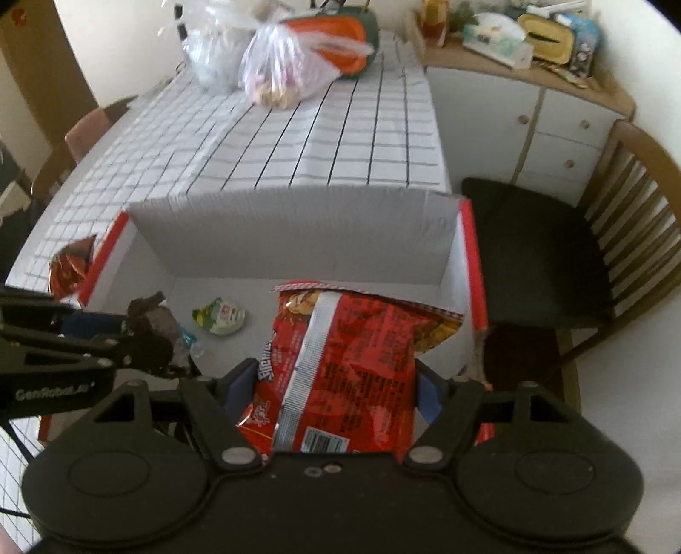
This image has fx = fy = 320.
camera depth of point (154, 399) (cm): 7.4
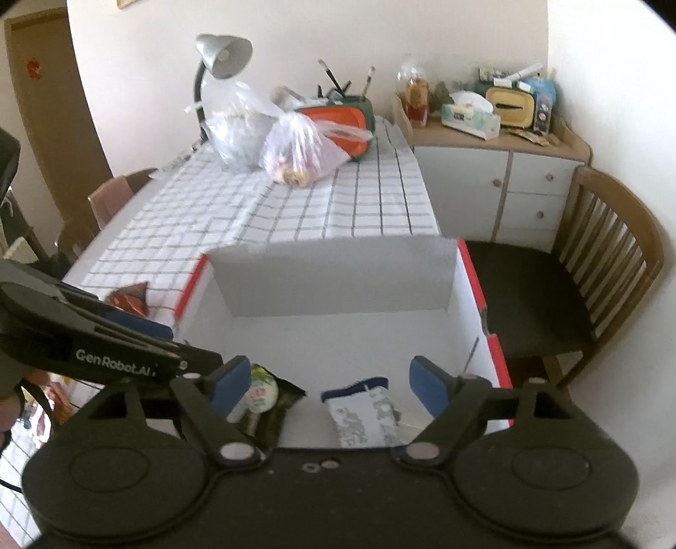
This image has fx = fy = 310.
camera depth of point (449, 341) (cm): 33.3
